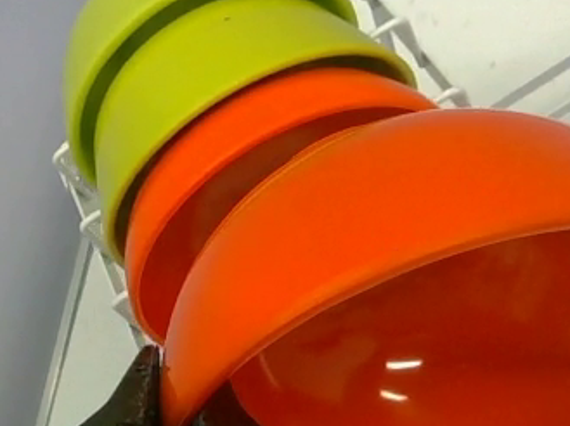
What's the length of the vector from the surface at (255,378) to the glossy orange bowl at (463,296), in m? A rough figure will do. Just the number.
0.06
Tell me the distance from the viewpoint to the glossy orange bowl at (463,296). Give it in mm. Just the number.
182
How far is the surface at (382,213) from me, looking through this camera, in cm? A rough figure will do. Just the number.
10
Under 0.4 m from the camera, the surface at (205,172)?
Yes
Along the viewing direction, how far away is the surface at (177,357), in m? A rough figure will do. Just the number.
0.11
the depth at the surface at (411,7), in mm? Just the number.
583
